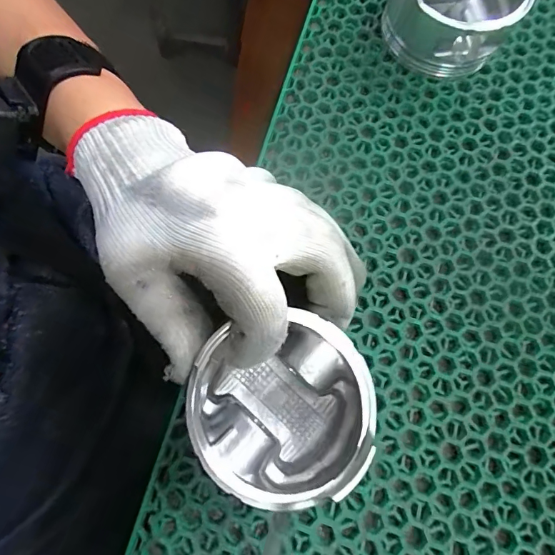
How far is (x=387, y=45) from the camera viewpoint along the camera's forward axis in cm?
27.0

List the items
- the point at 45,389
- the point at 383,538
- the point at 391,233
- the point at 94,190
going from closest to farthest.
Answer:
1. the point at 94,190
2. the point at 383,538
3. the point at 391,233
4. the point at 45,389

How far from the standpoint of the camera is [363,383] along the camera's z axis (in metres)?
0.184

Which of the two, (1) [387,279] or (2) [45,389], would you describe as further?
(2) [45,389]

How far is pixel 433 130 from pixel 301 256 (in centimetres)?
14.6

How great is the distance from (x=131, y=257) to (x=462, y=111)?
223 millimetres

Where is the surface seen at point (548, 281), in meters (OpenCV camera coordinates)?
(0.154, 0.001, 0.245)

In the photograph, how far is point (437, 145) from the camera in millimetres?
259

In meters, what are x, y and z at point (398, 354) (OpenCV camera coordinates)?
(0.065, 0.041, 0.233)

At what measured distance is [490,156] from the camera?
10.25 inches

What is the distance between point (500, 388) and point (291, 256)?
140 millimetres

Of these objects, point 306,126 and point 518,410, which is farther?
point 306,126

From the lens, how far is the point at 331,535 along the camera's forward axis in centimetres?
21.5

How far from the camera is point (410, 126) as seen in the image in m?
0.261

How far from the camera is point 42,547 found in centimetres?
36.6

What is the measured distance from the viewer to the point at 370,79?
0.266 meters

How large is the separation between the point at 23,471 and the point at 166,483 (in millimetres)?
157

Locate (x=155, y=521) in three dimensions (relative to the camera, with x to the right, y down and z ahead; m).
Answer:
(-0.058, 0.115, 0.211)

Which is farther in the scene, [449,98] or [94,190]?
[449,98]

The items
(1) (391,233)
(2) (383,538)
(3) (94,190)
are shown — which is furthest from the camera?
(1) (391,233)

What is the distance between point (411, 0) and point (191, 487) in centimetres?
32.8

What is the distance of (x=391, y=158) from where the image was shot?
0.257 metres

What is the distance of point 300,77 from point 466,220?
13.7 cm
